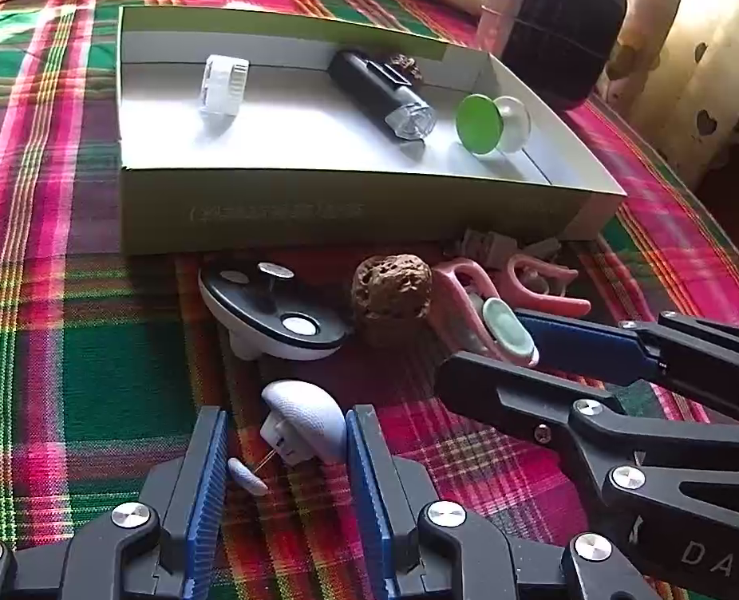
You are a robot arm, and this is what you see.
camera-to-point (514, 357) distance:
15.8 centimeters
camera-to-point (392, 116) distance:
23.6 centimeters
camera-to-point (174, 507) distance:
7.5 centimeters
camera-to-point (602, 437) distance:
10.0 centimeters
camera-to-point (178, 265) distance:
15.0 centimeters
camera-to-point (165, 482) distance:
8.2 centimeters
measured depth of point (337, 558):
11.4 centimeters
